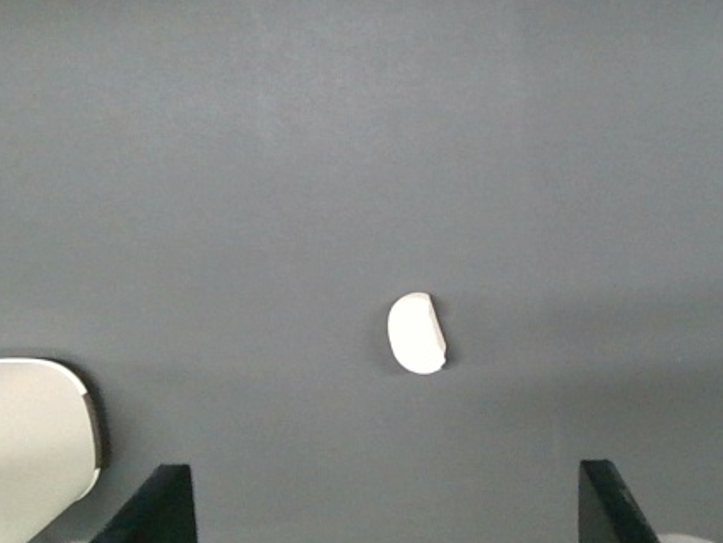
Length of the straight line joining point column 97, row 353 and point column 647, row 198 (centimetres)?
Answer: About 49.5 cm apart.
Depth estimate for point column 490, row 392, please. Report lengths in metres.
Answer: The depth is 0.568 m.
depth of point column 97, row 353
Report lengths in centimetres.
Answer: Roughly 61.4 cm.
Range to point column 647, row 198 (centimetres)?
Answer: Its depth is about 52.0 cm.
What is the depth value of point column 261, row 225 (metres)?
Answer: The camera is 0.572 m from point column 261, row 225.
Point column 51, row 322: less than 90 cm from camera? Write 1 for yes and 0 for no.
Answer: 1
